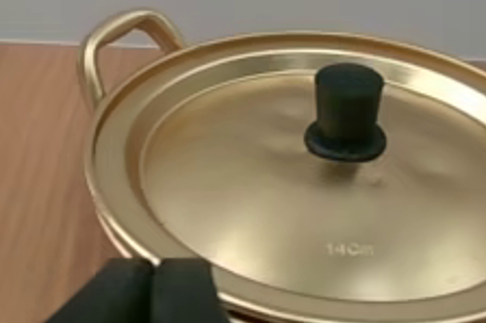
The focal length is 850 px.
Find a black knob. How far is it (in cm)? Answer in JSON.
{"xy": [348, 133], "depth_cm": 27.0}
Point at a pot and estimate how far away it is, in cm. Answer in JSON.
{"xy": [411, 241], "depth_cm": 24.3}
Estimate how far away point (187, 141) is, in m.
0.287
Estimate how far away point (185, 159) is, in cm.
27.8
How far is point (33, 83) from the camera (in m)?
0.460
